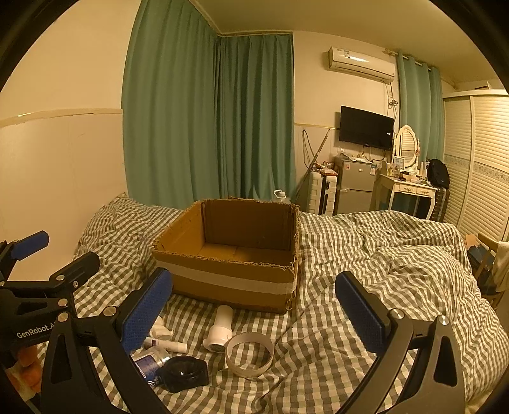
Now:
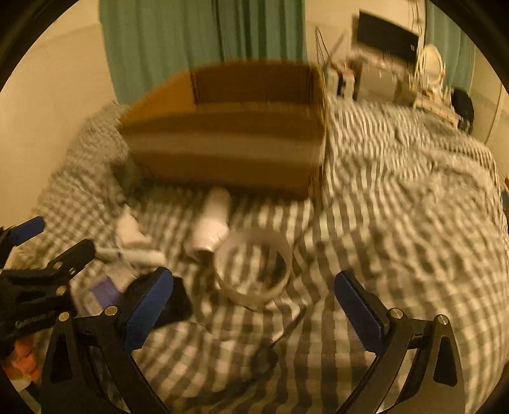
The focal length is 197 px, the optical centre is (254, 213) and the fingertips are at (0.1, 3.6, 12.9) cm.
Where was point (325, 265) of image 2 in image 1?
[294, 354]
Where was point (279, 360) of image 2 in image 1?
[267, 403]
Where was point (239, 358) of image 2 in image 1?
[244, 401]
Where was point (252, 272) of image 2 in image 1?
[248, 359]
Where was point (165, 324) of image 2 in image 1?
[193, 387]
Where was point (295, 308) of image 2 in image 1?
[276, 377]
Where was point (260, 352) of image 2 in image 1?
[255, 400]
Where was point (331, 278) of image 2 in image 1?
[297, 361]
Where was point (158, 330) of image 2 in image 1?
[189, 389]
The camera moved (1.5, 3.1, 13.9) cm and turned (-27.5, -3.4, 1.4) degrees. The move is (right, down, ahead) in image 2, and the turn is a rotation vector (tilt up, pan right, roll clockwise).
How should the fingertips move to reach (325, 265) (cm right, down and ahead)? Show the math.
In image 1: (294, 354)
Lens distortion: too large to triangulate
Estimated depth: about 16.6 cm
Right of the camera: about 6.5 cm
Down from the camera: about 4.7 cm
Offset = (right, down, depth) - fingertips = (6.5, 4.7, 16.6) - (0.1, 3.6, 12.9) = (6.4, 1.1, 3.7) cm
Between the fingers? no
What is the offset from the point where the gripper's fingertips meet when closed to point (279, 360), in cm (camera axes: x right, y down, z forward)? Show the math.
In image 1: (267, 403)
Lens distortion: too large to triangulate
Estimated depth: about 11.8 cm
Right of the camera: about 1.9 cm
Down from the camera: about 11.1 cm
Offset = (right, down, depth) - fingertips = (1.9, 11.1, 11.8) - (0.1, 3.6, 12.9) = (1.8, 7.5, -1.1) cm
Between the fingers? no
